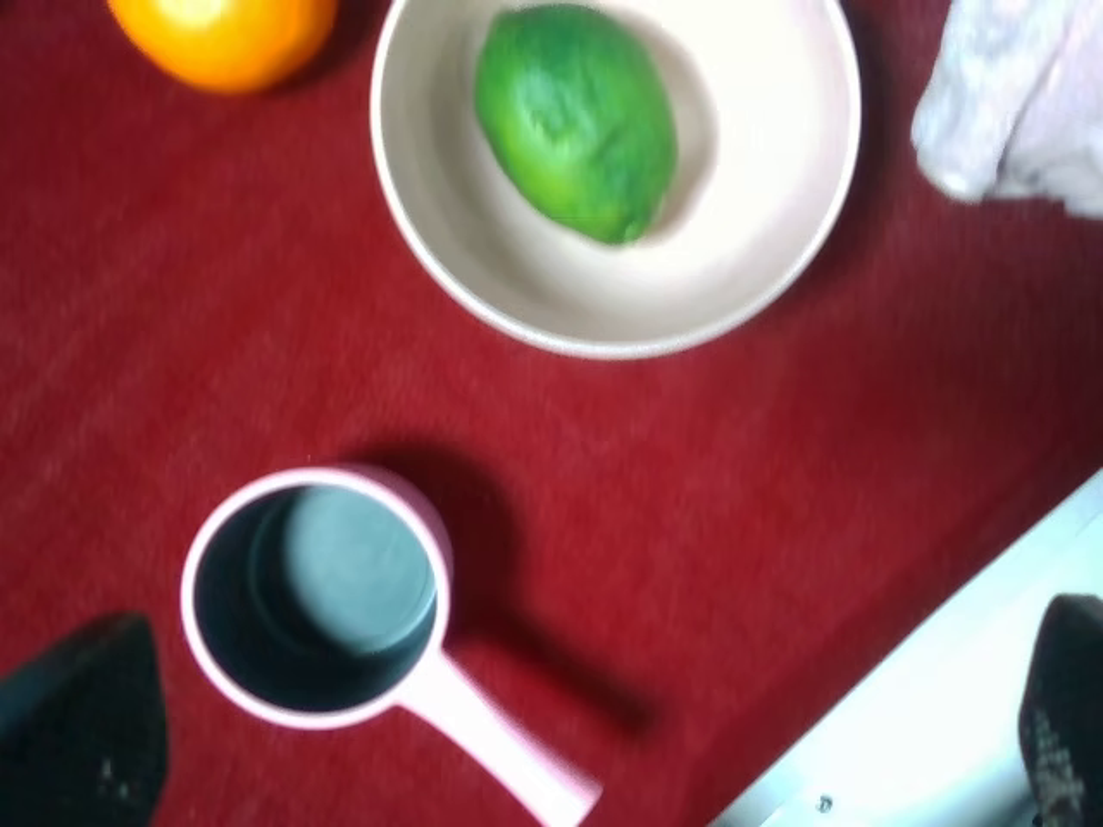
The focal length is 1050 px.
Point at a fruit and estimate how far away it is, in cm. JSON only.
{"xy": [573, 121], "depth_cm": 33.1}
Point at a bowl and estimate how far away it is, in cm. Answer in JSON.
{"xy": [759, 226], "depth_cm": 37.0}
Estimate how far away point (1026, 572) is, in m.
0.403
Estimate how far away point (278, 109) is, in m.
0.392
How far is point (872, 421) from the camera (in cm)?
40.0
